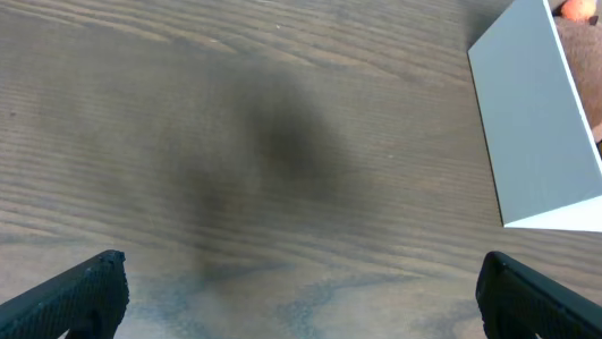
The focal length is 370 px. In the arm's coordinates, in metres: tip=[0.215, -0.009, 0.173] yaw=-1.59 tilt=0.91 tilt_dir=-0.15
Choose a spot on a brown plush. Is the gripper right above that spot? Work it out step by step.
Brown plush: pixel (595, 51)
Where the gripper would land: (251, 298)
Gap right in the image ≈ 0.246 m
Gap up in the image ≈ 0.173 m
Image right, in the arm's axes = (cos(yaw), sin(yaw)) = (cos(-1.59), sin(-1.59)) = (-0.019, -1.000)
Image up, in the arm's axes = (-sin(yaw), cos(yaw)) = (1.000, -0.019)
Move = gap right × image right + gap up × image up = 0.246 × (-0.019, -1.000) + 0.173 × (1.000, -0.019) = (0.168, -0.249) m
Goal = tip + move = (0.215, -0.009) + (0.168, -0.249) = (0.383, -0.258) m
Distance to move = √(0.168² + (-0.249)²) = 0.300 m
Lined up (within 0.02 m)? 0.300 ≥ 0.02, so no
